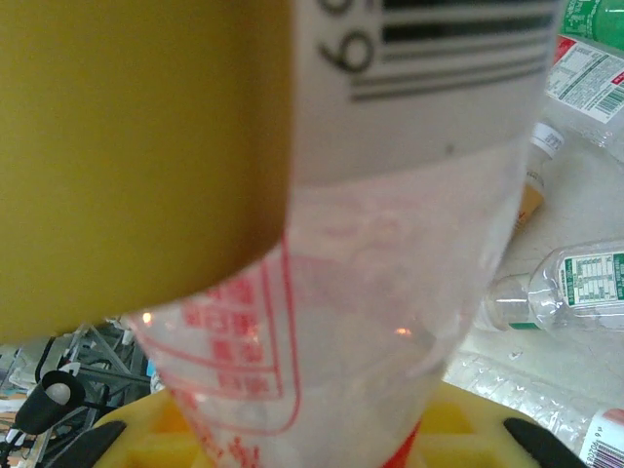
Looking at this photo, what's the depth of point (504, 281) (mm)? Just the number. 286
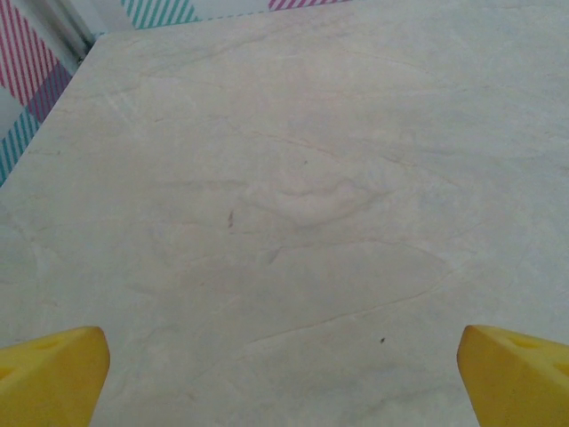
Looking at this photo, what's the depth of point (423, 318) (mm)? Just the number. 180
